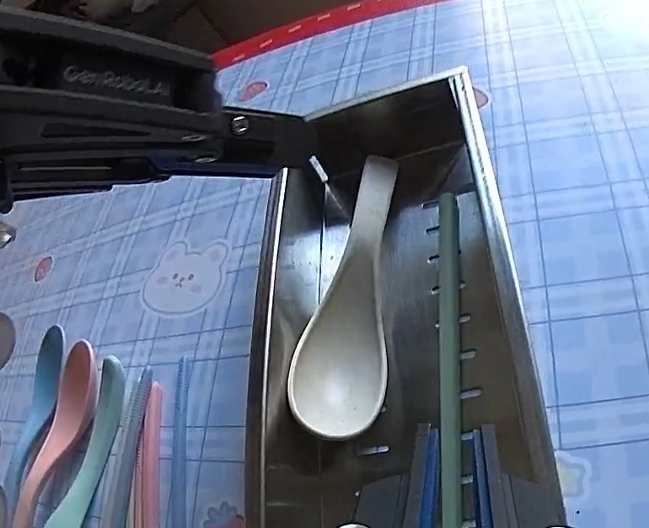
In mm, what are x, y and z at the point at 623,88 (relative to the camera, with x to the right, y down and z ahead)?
(155, -100, 236)

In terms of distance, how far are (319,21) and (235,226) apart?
23.1 centimetres

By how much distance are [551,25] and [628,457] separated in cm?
27.4

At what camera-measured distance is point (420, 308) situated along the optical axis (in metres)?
0.21

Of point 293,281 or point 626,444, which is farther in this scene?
point 293,281

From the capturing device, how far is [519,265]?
0.20 meters

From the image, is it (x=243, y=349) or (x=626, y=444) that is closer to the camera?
(x=626, y=444)

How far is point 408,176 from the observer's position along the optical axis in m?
0.26

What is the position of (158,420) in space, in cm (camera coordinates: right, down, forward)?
(-8.6, 7.5, 24.4)

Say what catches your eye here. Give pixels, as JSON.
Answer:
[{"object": "green chopstick", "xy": [451, 336]}]

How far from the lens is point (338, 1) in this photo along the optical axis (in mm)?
1108

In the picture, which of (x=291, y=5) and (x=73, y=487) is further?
(x=291, y=5)

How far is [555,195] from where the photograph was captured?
216 millimetres

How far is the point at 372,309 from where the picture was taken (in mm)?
210

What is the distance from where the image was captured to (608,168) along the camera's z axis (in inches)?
8.29

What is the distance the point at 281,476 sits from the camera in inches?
6.49

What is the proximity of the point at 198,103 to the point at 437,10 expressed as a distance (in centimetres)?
30.4

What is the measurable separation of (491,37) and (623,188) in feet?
0.53
